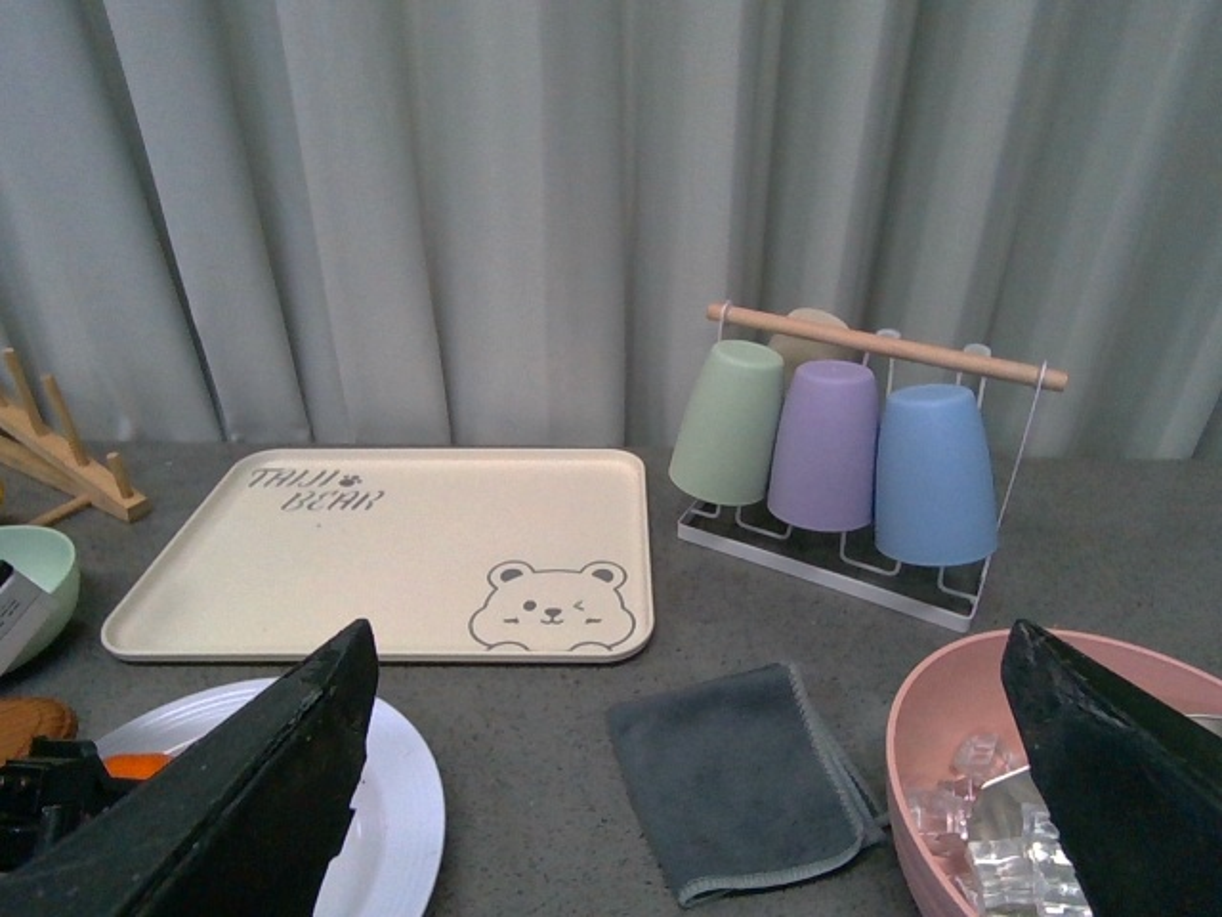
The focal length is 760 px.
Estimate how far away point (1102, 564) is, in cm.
60.5
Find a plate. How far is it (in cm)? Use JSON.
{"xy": [384, 870], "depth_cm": 35.9}
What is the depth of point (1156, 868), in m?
0.076
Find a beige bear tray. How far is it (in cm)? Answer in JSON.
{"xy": [478, 554], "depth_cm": 61.5}
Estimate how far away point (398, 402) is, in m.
0.748
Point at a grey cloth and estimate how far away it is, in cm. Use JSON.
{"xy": [749, 797], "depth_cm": 41.0}
